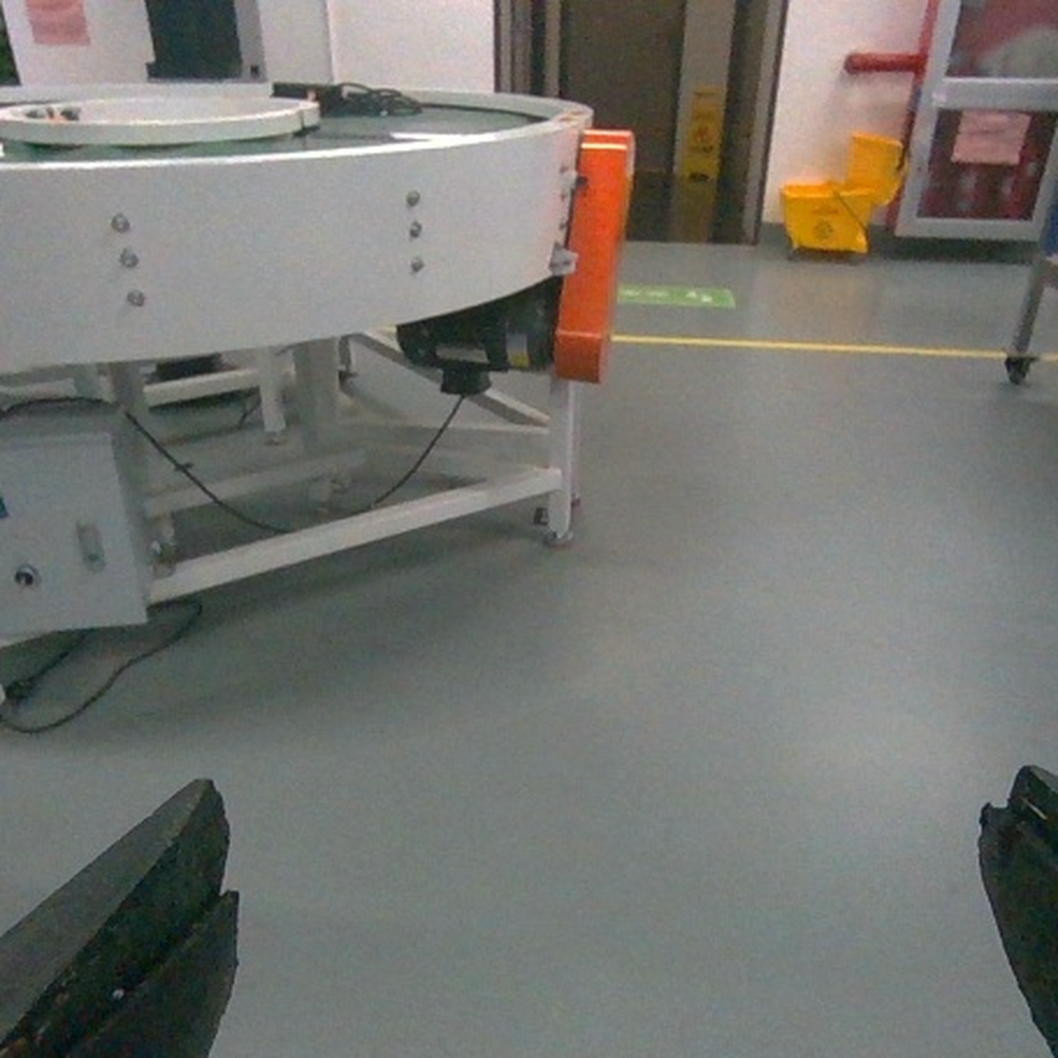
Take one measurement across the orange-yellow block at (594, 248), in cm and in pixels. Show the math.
Real size ~ 43.8 cm
Opposite edges: (578, 378), (610, 130)
Size in pixels = sqrt((610 - 578)**2 + (378 - 130)**2) = 250 px
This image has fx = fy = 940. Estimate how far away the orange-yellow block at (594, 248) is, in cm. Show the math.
Depth = focal length * real size / size in pixels = 940 * 43.8 / 250 = 164.7 cm
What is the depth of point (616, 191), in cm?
163.6
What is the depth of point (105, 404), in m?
1.43
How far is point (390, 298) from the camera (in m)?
1.35
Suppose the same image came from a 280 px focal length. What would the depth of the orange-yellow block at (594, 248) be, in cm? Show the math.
Depth = focal length * real size / size in pixels = 280 * 43.8 / 250 = 49.1 cm
